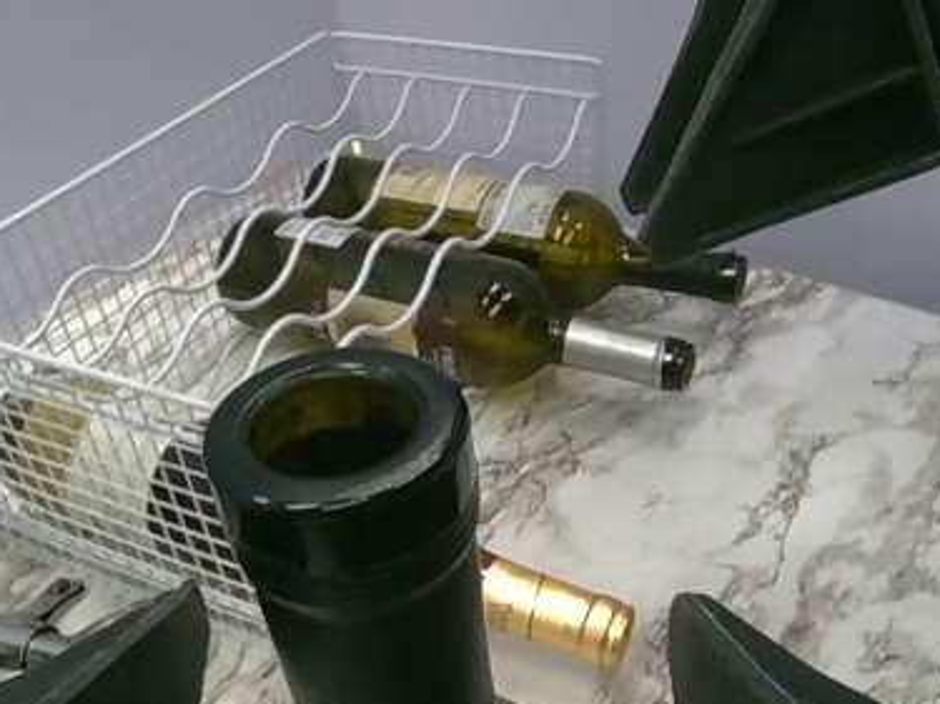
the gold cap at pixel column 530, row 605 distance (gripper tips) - 264 mm
